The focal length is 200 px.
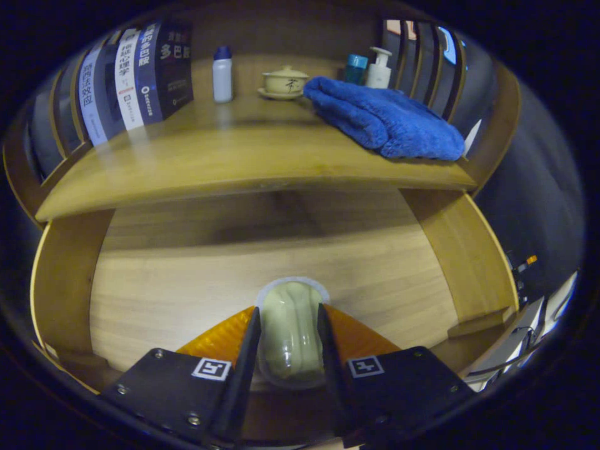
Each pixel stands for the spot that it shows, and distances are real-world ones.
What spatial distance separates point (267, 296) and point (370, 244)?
0.147 meters

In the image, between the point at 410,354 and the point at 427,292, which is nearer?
the point at 410,354

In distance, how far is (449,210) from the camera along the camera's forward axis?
0.731 ft

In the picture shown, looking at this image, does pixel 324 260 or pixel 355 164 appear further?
pixel 324 260

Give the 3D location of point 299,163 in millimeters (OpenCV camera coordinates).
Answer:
(0, -53, 147)

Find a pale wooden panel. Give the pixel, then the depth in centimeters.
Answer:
(185, 287), 18.1 centimeters

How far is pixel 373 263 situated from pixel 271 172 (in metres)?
0.169

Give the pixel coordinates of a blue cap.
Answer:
(222, 54)

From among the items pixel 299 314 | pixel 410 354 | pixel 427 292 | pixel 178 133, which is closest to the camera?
pixel 410 354

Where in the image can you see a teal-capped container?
(357, 67)

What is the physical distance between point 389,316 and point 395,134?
208mm

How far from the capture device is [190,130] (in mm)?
180

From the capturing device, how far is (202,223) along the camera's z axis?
0.765 feet

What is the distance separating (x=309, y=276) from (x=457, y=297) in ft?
0.693

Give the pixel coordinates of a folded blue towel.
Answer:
[385,119]

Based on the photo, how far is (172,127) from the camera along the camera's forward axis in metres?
0.191

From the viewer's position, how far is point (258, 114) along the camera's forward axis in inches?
8.67

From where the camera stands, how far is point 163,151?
0.489 feet

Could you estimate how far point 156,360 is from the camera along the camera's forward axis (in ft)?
0.163

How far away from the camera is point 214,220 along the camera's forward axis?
23.8 centimetres

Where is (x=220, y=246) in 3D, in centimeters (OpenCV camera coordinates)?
(-9.0, 2.7, 21.7)
